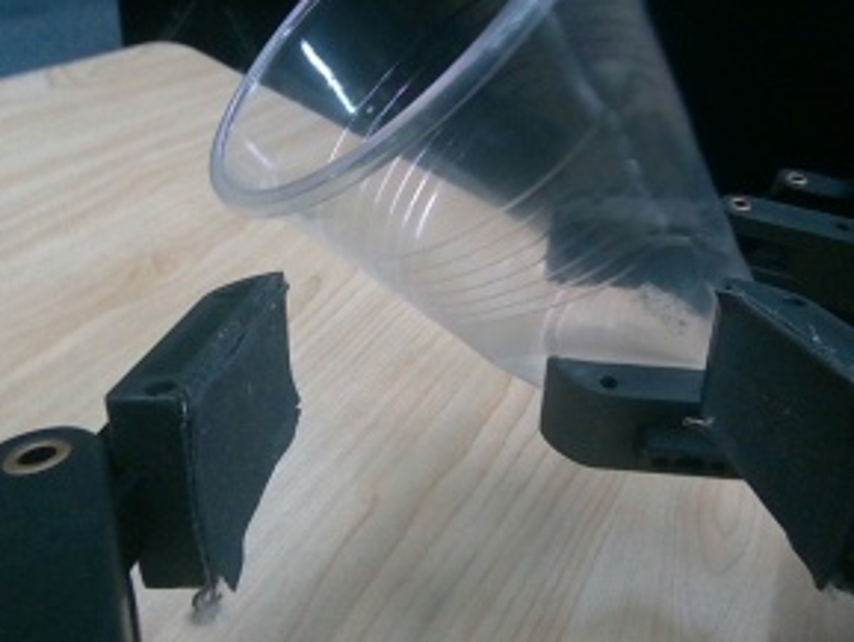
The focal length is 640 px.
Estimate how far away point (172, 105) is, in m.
0.422
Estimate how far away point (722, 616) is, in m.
0.248
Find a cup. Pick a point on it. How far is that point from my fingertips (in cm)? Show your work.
Where the fingertips would meet: at (495, 342), depth: about 11.4 cm
Cup: at (456, 125), depth: about 7.5 cm
Ahead = object depth - fingertip depth = 7.5 - 11.4 = -3.9 cm
Right of the fingertips: about -0.8 cm
Down from the fingertips: about -2.8 cm
Distance = sqrt(ahead^2 + right^2 + down^2) = sqrt((-3.9)^2 + (-0.8)^2 + (-2.8)^2) = 4.9 cm
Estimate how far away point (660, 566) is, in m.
0.257
